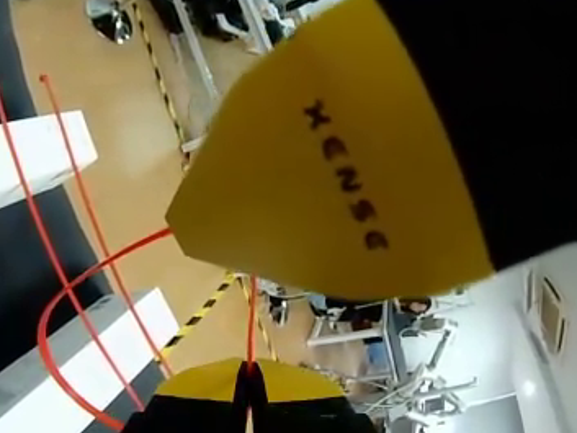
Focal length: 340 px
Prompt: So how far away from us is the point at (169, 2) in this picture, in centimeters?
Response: 206.3 cm

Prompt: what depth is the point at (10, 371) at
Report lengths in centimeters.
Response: 23.5 cm

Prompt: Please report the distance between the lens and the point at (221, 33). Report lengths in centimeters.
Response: 294.7 cm

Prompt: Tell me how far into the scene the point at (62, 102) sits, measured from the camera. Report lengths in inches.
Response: 47.1 in

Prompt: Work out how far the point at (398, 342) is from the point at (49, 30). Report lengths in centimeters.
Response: 351.5 cm

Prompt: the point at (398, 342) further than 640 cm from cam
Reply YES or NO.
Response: NO

